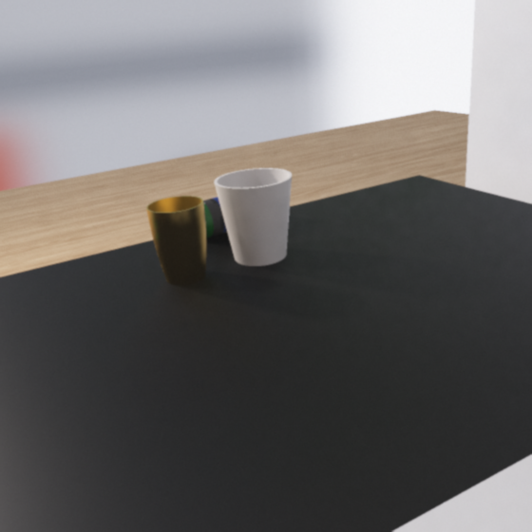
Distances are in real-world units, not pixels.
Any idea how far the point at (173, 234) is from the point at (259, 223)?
4 inches

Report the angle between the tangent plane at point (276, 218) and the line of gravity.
8 deg

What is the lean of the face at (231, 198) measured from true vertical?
8 deg

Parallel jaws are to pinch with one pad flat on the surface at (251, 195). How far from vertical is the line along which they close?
82 deg

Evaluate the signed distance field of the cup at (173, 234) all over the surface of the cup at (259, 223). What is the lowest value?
1 inch

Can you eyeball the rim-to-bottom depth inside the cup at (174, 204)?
3 inches

